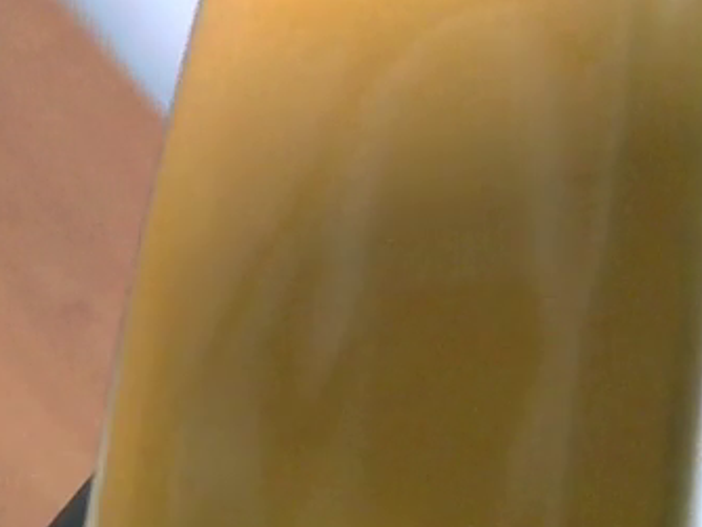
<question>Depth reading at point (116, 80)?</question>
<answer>0.631 m</answer>
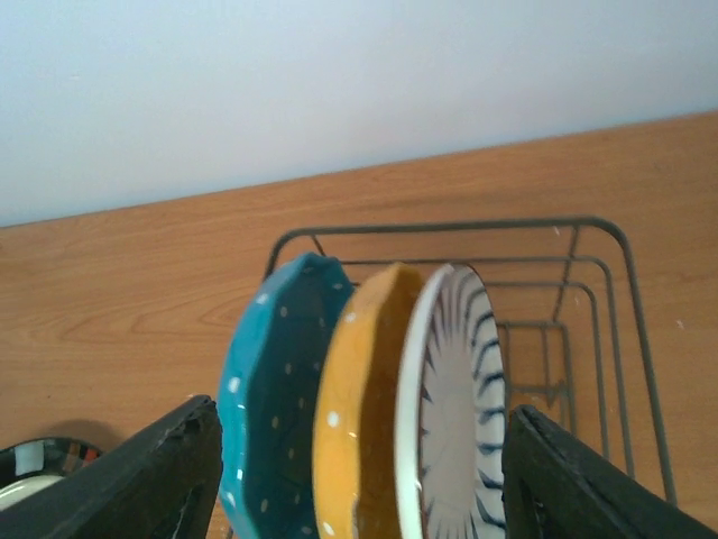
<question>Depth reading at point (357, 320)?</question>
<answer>0.216 m</answer>
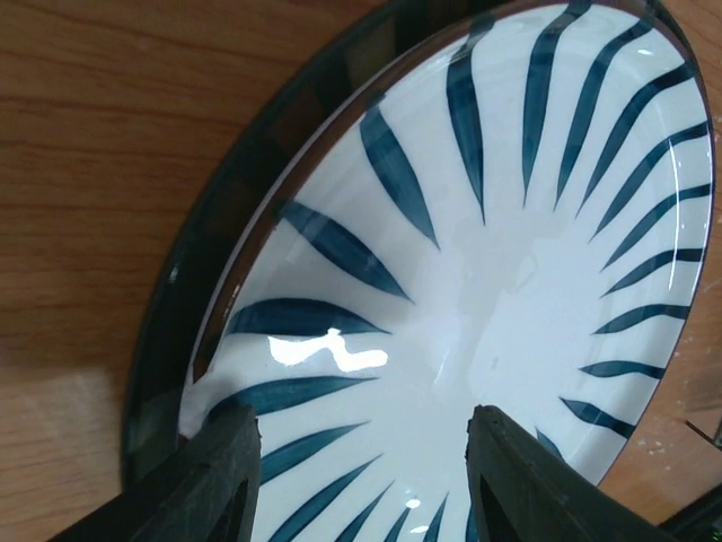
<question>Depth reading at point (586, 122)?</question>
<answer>0.129 m</answer>
